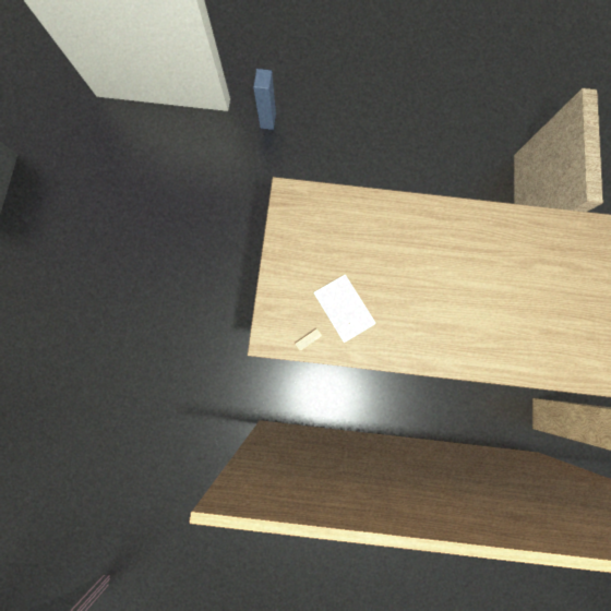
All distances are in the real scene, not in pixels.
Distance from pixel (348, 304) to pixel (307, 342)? Roughly 184 millimeters
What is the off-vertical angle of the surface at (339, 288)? Roughly 90 degrees
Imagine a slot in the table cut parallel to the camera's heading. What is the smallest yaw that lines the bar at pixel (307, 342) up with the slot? Roughly 51 degrees
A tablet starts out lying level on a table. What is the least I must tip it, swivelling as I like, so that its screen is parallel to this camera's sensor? Roughly 10 degrees
